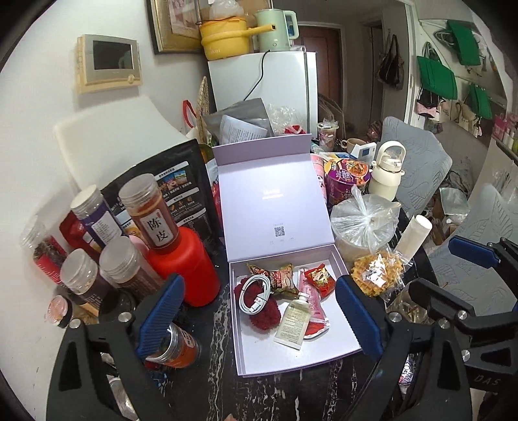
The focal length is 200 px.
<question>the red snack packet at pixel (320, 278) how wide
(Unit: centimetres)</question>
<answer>4.1 centimetres.</answer>
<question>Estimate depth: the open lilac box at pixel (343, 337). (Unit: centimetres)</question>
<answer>29.5 centimetres.</answer>
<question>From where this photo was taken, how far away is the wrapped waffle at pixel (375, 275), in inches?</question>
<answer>13.1 inches.</answer>
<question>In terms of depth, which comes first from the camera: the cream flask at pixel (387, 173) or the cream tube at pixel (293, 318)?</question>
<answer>The cream tube.</answer>
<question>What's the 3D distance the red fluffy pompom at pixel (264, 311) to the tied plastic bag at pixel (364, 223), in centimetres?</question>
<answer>25.8 centimetres.</answer>
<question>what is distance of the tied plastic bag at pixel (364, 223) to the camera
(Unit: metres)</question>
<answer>0.364 metres.</answer>
